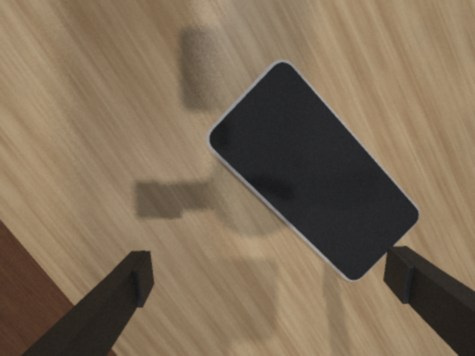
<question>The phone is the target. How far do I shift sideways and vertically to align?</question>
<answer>Move the gripper 0.037 metres to the right and 0.025 metres up.</answer>
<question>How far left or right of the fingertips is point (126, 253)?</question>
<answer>Best guess: 0.089 metres to the left.</answer>
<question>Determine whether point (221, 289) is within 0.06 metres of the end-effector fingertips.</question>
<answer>nope</answer>
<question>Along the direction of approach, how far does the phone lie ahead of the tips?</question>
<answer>That'd be 0.073 metres.</answer>
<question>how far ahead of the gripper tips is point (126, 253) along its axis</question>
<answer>Point (126, 253): 0.059 metres.</answer>
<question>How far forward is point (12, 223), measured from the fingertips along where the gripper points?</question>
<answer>Roughly 0.052 metres ahead of the tips.</answer>
